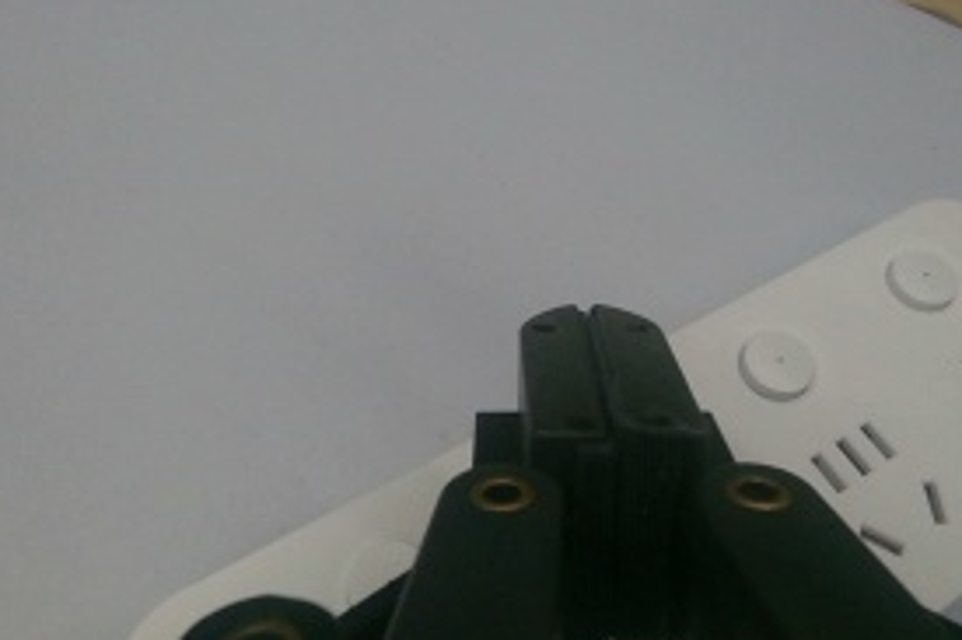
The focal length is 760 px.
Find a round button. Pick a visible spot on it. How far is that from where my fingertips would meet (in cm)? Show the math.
Where the fingertips would meet: pixel (562, 365), depth ≈ 11.2 cm
Round button: pixel (778, 368), depth ≈ 14.6 cm
Forward = object depth - fingertip depth = 14.6 - 11.2 = 3.4 cm
Right of the fingertips ≈ 4.4 cm
Down from the fingertips ≈ 0.3 cm
Distance = sqrt(forward^2 + right^2 + down^2) = sqrt(3.4^2 + 4.4^2 + 0.3^2) = 5.6 cm
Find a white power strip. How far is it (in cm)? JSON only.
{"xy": [921, 375], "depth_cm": 14.9}
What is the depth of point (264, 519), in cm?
15.9
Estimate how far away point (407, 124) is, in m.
0.221
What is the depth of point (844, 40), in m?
0.251
